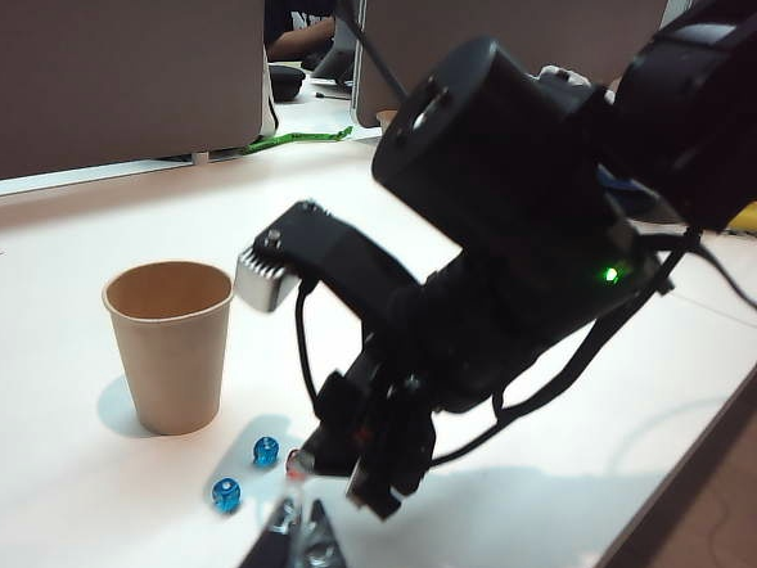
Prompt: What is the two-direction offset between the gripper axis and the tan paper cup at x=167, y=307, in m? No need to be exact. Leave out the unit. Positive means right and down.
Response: (-0.12, 0.12)

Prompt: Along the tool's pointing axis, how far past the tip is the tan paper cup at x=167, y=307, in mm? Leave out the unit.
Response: 270

